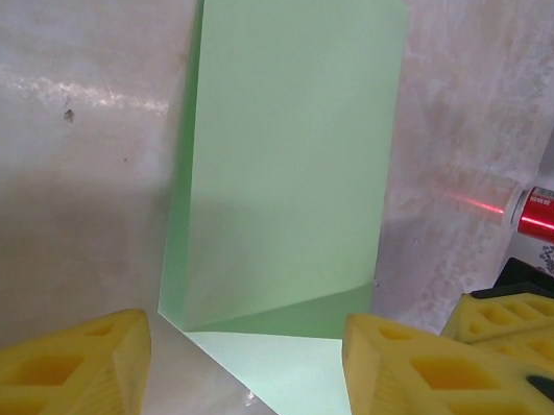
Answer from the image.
1. To grab the paper @ (292, 137), do I steer left or right?
Options: left | right
right
2. Looking at the wrist camera feed, what's the up/down separation between the paper @ (292, 137) and the gripper's pointing line?
Options: 1.2 inches down | 1.2 inches up
1.2 inches up
3. remaining end effector advance to the paper @ (292, 137)?
Options: 3.0 inches | 1.8 inches
1.8 inches
